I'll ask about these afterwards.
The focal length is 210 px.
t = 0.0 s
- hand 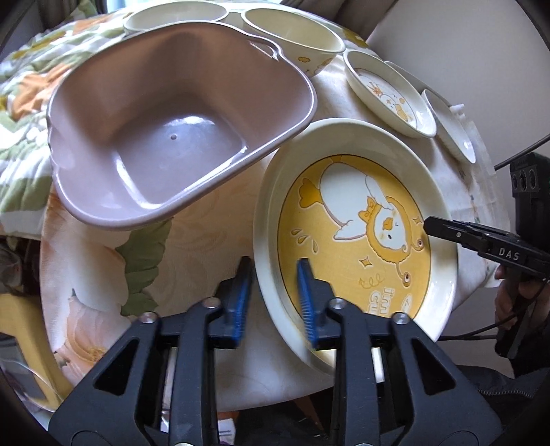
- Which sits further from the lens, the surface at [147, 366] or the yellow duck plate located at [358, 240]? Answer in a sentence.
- My answer is the yellow duck plate located at [358, 240].
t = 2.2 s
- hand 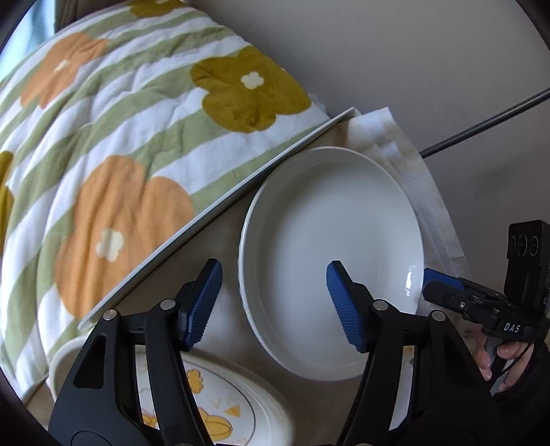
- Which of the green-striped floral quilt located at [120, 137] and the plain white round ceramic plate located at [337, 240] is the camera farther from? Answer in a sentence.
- My answer is the green-striped floral quilt.
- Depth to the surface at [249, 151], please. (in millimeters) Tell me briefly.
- Maybe 373 mm.
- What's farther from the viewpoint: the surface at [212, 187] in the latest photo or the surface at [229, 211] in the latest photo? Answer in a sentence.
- It would be the surface at [212, 187] in the latest photo.
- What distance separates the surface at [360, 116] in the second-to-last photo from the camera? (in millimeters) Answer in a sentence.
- The camera is 213 mm from the surface at [360, 116] in the second-to-last photo.
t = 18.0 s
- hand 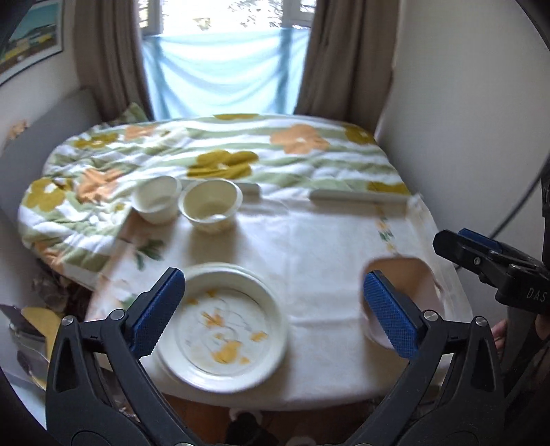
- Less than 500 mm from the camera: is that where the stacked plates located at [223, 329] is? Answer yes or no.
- Yes.
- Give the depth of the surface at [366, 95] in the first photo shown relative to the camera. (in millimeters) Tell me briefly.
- Estimated at 206 mm.
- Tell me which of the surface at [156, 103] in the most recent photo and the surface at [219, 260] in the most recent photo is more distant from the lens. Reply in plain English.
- The surface at [156, 103] in the most recent photo, by depth.
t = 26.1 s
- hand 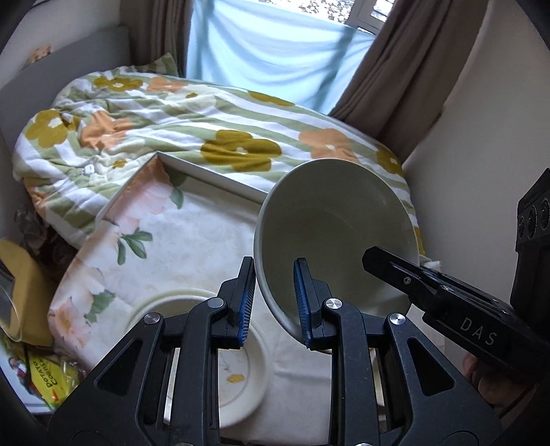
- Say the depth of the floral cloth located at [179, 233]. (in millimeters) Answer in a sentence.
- The depth is 317 mm.
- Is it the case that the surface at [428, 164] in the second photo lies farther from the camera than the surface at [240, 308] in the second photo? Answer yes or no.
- Yes.
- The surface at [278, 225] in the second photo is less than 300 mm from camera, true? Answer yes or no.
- Yes.
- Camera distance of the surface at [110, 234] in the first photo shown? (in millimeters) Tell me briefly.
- About 103 mm.
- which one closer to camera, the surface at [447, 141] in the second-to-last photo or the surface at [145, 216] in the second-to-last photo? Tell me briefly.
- The surface at [145, 216] in the second-to-last photo, it seems.
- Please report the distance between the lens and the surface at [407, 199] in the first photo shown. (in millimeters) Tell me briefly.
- Maybe 181 mm.
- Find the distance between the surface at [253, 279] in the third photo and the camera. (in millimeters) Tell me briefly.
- Somewhere near 281 mm.
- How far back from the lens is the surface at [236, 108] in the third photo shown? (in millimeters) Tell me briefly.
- Roughly 1407 mm from the viewpoint.
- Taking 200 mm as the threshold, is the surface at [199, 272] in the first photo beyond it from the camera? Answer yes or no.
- No.
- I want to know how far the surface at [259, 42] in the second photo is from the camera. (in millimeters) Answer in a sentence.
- The camera is 556 mm from the surface at [259, 42] in the second photo.
